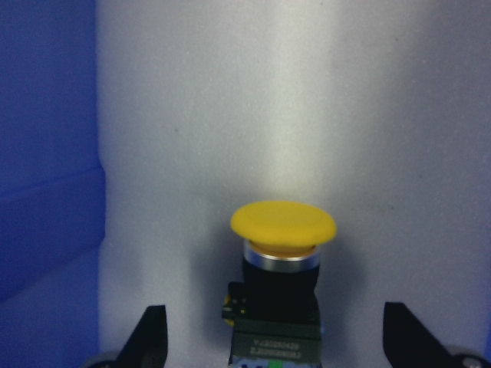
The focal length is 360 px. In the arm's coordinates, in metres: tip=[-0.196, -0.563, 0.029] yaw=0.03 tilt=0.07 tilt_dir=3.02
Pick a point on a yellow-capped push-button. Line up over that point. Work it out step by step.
Yellow-capped push-button: at (281, 268)
Going straight down, the gripper lands at: (273, 312)
Gap right in the picture ≈ 0.004 m
Gap up in the picture ≈ 0.031 m
Picture right, in the arm's axes = (cos(yaw), sin(yaw)) = (cos(0.03), sin(0.03)) = (1.000, 0.030)
Picture up, in the arm's axes = (-sin(yaw), cos(yaw)) = (-0.030, 1.000)
Move = gap right · picture right + gap up · picture up = 0.004 · (1.000, 0.030) + 0.031 · (-0.030, 1.000) = (0.003, 0.031) m
Target = tip + move = (-0.196, -0.563) + (0.003, 0.031) = (-0.193, -0.532) m
Distance to move = √(0.003² + 0.031²) = 0.031 m
Already lined up (within 0.02 m)? 0.031 ≥ 0.02, so no
